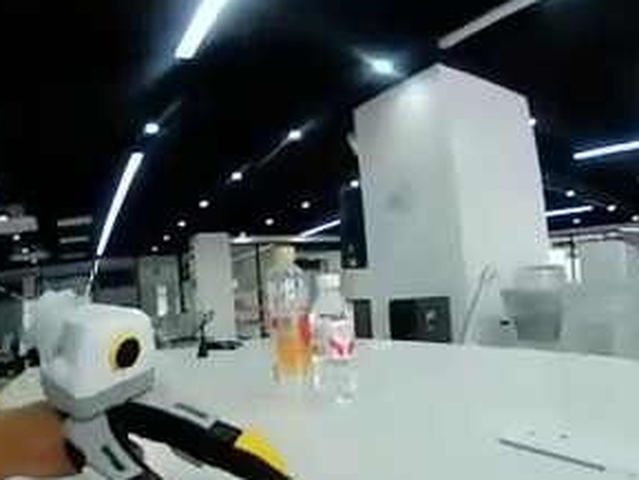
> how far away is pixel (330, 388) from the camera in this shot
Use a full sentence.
The distance between the lens and pixel (330, 388) is 62.1cm.
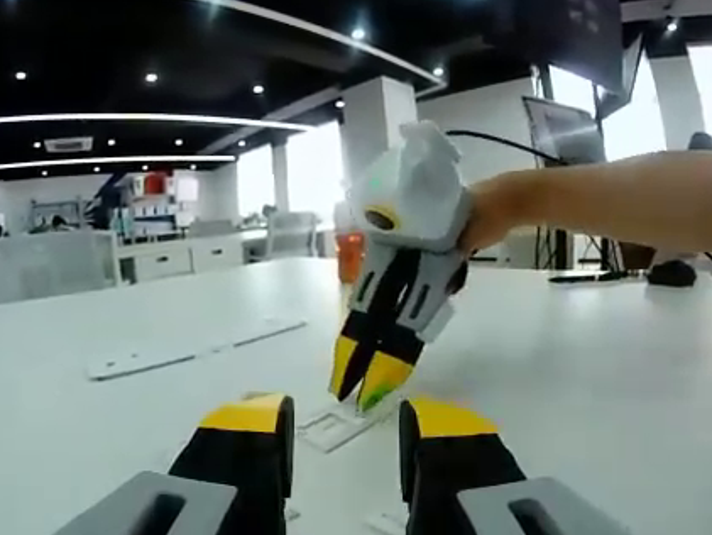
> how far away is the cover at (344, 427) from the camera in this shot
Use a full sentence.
The distance between the lens and the cover at (344, 427) is 23.5cm.
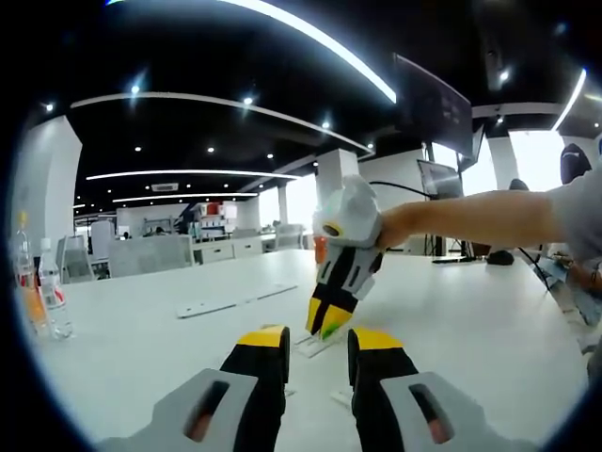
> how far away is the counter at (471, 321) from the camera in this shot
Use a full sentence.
The distance between the lens and the counter at (471, 321) is 19.3cm.
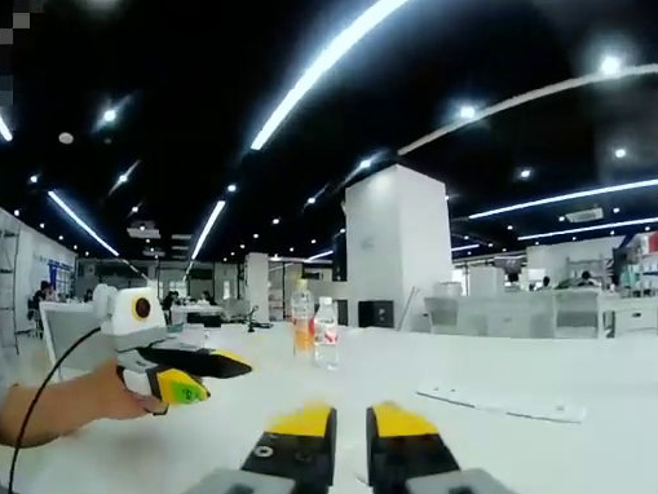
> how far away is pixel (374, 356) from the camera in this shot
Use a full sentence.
The distance between the lens and pixel (374, 356) is 74.7cm.
